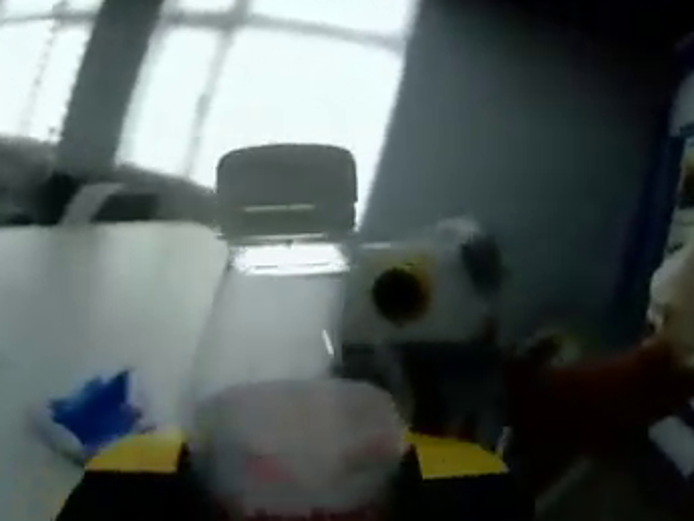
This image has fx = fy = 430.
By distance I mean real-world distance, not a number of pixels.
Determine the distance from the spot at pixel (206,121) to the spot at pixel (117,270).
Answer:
About 1.77 meters
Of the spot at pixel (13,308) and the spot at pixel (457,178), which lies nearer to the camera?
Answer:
The spot at pixel (13,308)
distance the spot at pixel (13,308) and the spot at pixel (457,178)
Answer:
About 2.14 meters
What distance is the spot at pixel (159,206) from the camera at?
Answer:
About 2.51 meters
